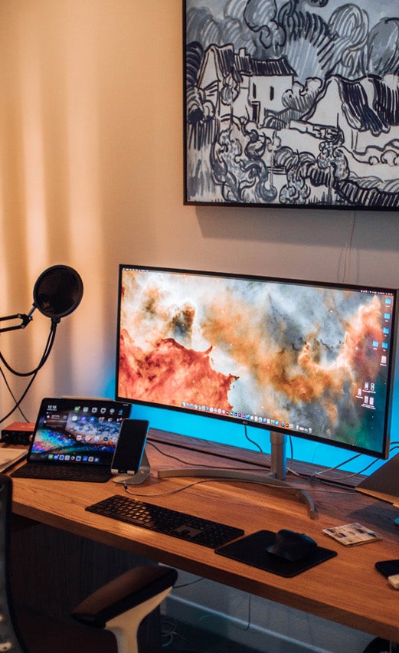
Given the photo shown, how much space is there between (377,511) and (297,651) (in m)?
0.93

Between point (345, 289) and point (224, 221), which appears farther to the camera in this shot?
point (224, 221)

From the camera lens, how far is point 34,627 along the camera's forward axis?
215cm

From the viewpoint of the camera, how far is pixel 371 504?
244 cm

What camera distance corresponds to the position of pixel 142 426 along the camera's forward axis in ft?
8.68

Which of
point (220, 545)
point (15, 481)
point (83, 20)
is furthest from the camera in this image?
point (83, 20)

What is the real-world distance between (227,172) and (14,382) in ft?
5.00

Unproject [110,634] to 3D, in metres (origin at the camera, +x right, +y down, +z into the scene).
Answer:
(-0.21, 0.73, 2.15)

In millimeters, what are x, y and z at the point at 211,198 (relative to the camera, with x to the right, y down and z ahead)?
(44, -439, 3054)

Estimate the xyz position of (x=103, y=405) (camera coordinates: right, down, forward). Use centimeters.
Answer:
(-29, 24, 277)

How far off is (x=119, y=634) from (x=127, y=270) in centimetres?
136

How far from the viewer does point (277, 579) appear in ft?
6.39

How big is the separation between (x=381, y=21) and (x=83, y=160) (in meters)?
1.40

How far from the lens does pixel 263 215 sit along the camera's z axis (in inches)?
116

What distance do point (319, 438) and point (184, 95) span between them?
4.50 feet

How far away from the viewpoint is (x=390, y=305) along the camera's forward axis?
86.2 inches

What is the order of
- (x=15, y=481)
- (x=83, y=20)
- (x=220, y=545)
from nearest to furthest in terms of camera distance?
(x=220, y=545), (x=15, y=481), (x=83, y=20)

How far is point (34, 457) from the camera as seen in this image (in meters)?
2.75

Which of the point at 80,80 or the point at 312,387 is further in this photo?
the point at 80,80

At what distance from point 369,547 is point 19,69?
2500 mm

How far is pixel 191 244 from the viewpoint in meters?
3.19

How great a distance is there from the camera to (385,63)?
8.33ft

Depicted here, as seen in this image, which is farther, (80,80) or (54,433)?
(80,80)
